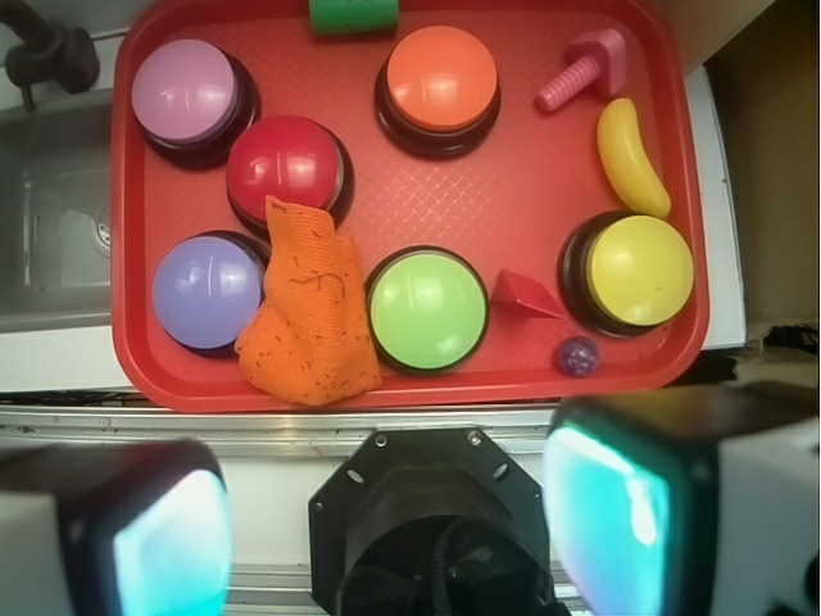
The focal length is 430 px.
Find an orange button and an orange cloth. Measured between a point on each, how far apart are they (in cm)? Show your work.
Orange button: pixel (440, 81), depth ≈ 26.2 cm
Orange cloth: pixel (308, 309), depth ≈ 23.5 cm
Difference across the image ≈ 16.4 cm
Depth difference = 26.2 - 23.5 = 2.7 cm
Straight-line distance = sqrt(difference across the image^2 + depth difference^2) = sqrt(16.4^2 + 2.7^2) = 16.6 cm
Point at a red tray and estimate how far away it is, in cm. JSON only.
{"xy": [512, 179], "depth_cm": 29.8}
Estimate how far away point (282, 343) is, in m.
0.253
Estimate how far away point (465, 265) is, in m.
0.267
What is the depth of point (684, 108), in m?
0.293
